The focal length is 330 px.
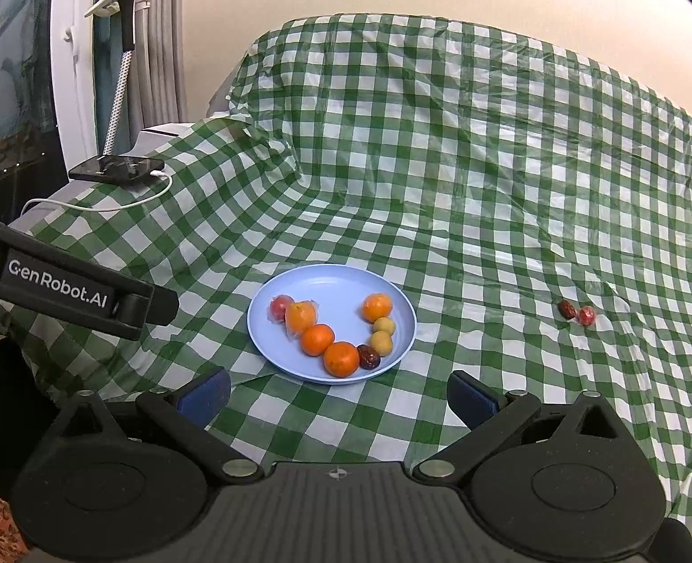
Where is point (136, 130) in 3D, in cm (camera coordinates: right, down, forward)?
(-61.5, -45.4, 77.2)

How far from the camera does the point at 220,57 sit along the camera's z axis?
83.4cm

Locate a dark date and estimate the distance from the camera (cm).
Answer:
(368, 356), 35.0 cm

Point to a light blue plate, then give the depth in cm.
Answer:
(323, 279), 46.8 cm

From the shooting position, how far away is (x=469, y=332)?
1.345 ft

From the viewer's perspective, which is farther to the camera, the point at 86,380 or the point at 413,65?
the point at 413,65

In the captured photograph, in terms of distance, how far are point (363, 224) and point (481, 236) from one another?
0.749 ft

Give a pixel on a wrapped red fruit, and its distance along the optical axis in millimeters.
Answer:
(586, 315), 422 millimeters

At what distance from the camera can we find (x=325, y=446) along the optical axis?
0.278 m

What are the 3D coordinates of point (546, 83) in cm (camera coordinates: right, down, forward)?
(42.5, -42.2, 52.2)

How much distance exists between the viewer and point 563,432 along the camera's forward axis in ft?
0.199

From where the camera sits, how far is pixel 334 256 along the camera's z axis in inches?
21.16

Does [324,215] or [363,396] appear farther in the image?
[324,215]

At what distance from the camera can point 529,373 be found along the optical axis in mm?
355

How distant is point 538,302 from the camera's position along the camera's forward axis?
468mm

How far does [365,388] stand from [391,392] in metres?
0.028

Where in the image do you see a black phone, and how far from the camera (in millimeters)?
[118,168], 383 millimeters

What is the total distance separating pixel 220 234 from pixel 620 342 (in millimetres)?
672

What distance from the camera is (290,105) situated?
0.662 metres

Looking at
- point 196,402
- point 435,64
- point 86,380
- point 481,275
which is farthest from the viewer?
point 435,64

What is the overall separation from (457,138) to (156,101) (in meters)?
0.890
